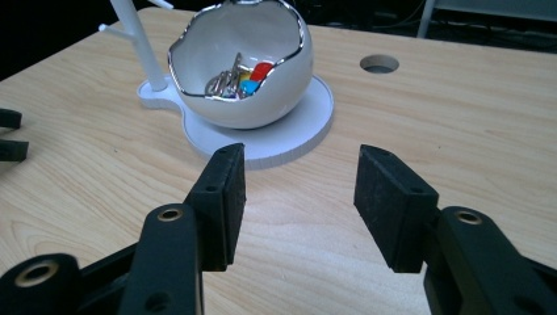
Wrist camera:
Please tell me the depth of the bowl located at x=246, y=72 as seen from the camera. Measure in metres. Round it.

Approx. 0.32 metres

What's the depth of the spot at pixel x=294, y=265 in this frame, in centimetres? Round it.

Approx. 21 centimetres

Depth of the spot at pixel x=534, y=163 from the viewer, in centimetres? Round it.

Approx. 24 centimetres

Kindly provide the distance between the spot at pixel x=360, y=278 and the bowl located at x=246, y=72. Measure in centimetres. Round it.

Approx. 24 centimetres

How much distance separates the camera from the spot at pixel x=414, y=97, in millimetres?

Approx. 318 millimetres

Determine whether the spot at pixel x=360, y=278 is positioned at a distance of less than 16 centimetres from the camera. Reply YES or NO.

NO

